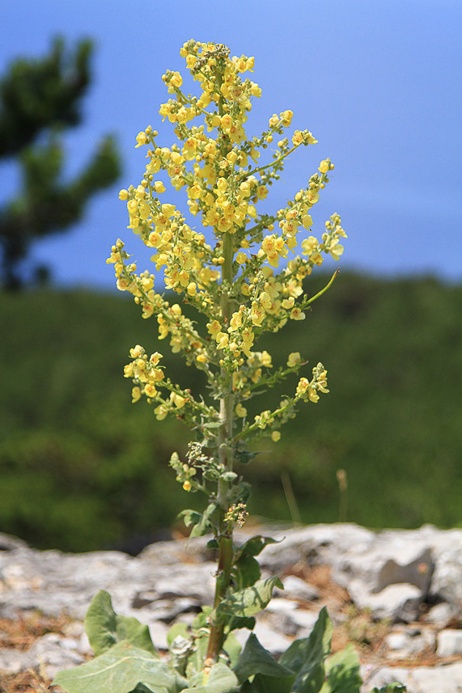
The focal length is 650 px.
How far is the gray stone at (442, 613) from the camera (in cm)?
334.8
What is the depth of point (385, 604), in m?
3.389
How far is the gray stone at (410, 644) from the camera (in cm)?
314.8
